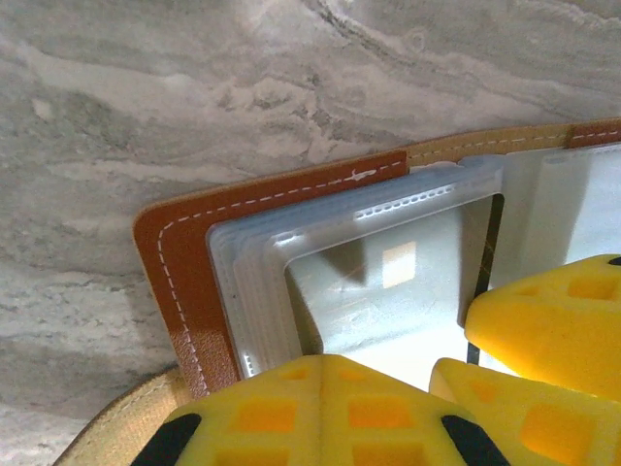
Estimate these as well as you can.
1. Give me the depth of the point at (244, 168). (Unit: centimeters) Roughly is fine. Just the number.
7
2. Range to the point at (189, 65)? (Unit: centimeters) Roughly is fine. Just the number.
6
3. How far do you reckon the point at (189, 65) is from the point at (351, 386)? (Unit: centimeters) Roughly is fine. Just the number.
6
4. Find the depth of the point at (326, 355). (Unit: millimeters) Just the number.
88
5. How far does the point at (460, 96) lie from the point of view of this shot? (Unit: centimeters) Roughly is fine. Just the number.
9
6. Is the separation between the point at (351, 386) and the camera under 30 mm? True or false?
False.
